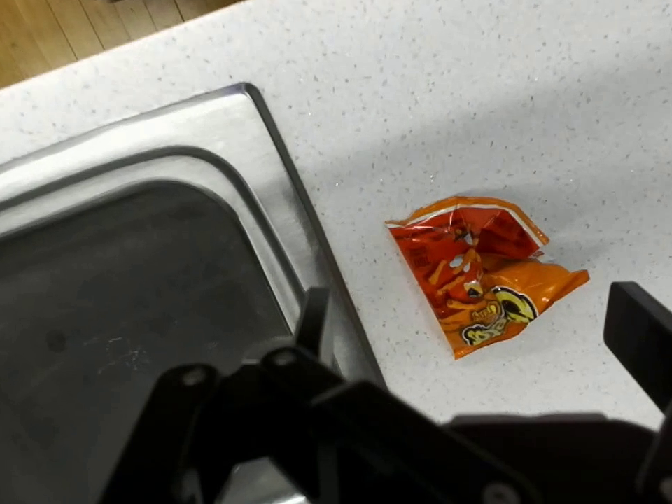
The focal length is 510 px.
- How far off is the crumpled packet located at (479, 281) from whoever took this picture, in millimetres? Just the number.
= 332
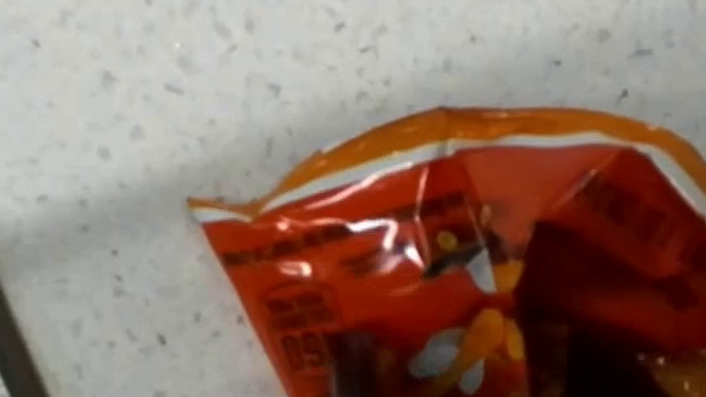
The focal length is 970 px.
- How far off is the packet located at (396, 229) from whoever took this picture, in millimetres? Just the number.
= 168
